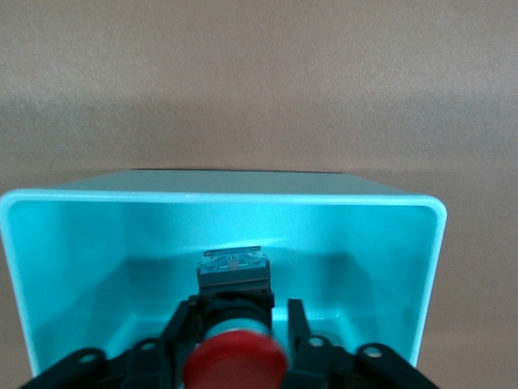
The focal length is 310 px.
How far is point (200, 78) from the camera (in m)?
0.15
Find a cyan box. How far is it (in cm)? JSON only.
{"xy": [219, 197], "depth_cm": 9.9}
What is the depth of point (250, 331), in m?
0.11
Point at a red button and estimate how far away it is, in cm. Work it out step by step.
Pixel: (235, 365)
Edge pixels: (187, 359), (285, 359)
Span in pixels = 285 - 187 = 98 px
True span ~ 3.2 cm
Depth = focal length * true span / span in pixels = 310 * 3.2 / 98 = 10.1 cm
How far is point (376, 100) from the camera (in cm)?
16.1
